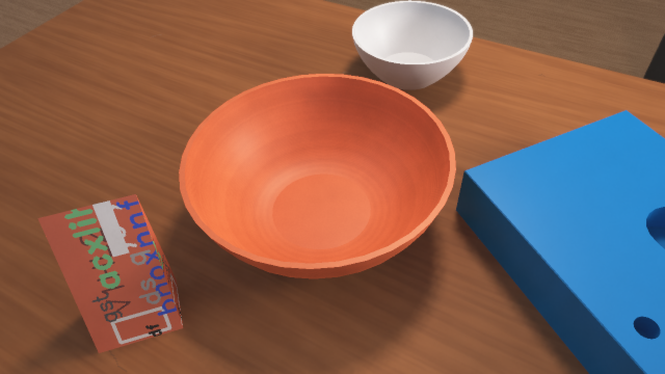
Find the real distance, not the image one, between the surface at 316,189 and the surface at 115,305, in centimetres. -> 13.3
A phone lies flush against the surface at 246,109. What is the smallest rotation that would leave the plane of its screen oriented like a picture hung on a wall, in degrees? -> 18
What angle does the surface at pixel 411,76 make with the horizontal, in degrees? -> 66
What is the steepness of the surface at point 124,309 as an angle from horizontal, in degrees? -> 67
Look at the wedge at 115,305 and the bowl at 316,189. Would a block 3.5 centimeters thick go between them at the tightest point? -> nope
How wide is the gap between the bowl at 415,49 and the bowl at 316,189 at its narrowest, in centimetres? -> 4.2
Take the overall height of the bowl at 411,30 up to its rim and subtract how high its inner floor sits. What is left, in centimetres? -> 3.4
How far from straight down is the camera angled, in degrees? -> 43
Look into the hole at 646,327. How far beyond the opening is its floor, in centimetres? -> 1.1
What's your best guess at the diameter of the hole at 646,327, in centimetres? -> 1.1
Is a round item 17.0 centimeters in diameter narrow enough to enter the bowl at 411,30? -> nope
